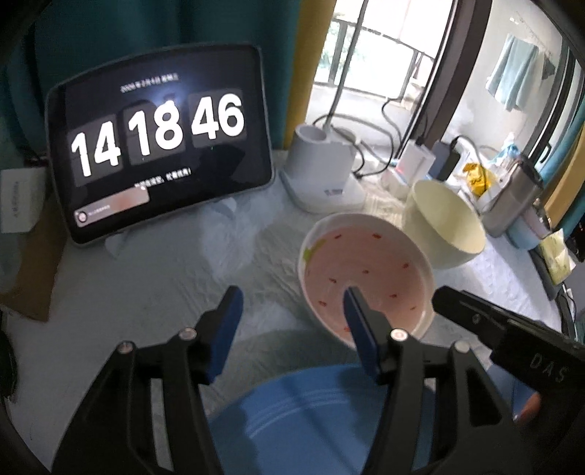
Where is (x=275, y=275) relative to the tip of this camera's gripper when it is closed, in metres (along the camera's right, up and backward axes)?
(-0.014, -0.001, -0.071)

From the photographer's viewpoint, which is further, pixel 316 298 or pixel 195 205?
pixel 195 205

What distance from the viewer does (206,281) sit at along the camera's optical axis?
0.184 m

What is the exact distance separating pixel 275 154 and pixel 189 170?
13.9 centimetres

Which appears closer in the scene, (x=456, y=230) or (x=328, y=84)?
(x=456, y=230)

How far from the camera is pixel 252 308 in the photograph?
0.178 m

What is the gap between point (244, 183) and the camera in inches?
9.38

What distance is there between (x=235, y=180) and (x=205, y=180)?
1.30 inches

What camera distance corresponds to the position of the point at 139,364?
0.061m

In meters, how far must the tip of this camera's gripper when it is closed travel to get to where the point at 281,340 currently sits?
0.061

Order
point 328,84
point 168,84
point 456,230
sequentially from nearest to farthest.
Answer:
1. point 168,84
2. point 456,230
3. point 328,84

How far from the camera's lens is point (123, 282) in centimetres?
16.3

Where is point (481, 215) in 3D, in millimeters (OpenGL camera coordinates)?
(374, 40, -321)

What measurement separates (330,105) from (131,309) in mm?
1873

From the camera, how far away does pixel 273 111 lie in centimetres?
25.0

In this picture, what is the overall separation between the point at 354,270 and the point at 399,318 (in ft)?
0.211

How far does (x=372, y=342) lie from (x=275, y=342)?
0.356ft

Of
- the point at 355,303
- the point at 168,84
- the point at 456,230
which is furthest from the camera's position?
the point at 456,230

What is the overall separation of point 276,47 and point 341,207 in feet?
0.673

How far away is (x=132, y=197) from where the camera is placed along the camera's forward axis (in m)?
0.178

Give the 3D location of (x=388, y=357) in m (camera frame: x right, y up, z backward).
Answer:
(0.036, -0.044, -0.068)

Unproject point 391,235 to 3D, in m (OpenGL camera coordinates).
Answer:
(0.091, 0.001, -0.191)

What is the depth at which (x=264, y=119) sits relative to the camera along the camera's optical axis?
222mm

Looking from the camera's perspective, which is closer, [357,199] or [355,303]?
[355,303]

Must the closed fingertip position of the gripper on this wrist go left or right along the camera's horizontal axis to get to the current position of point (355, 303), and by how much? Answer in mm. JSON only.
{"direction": "right", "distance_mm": 31}

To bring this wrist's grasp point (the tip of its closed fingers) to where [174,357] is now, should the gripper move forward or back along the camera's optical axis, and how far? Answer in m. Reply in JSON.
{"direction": "back", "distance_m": 0.068}

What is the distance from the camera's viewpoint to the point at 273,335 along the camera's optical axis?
0.548 ft
